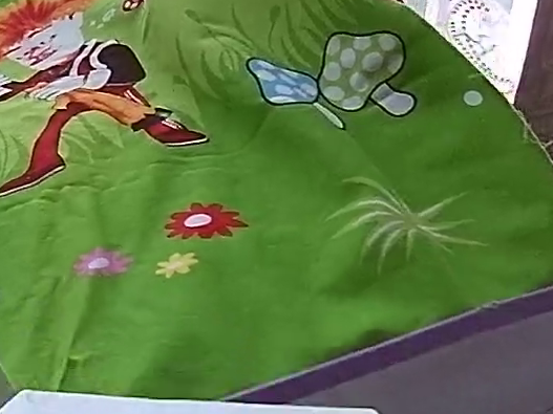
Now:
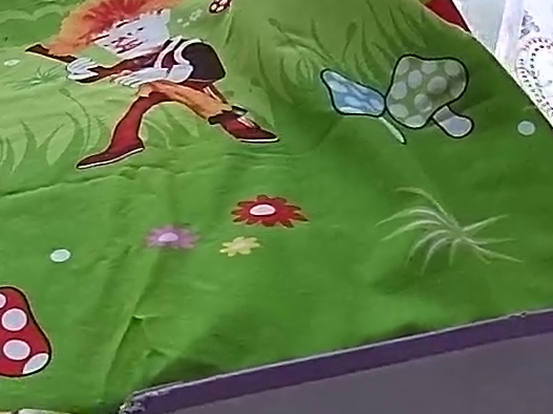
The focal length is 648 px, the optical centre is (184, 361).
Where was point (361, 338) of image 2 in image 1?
[322, 352]
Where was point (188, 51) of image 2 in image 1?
[104, 55]
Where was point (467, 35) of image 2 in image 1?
[399, 4]
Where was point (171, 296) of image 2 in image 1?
[107, 330]
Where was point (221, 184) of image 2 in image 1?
[151, 197]
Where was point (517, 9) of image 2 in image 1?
out of view
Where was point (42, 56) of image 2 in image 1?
out of view
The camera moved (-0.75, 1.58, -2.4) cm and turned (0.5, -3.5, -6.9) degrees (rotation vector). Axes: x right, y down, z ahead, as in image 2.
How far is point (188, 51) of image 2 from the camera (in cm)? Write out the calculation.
Same point in image 1: (104, 55)
Lens distortion: too large to triangulate
Estimated depth: about 44.9 cm
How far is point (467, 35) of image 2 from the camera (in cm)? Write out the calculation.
Same point in image 1: (399, 4)
Lens distortion: too large to triangulate
Estimated depth: about 32.0 cm
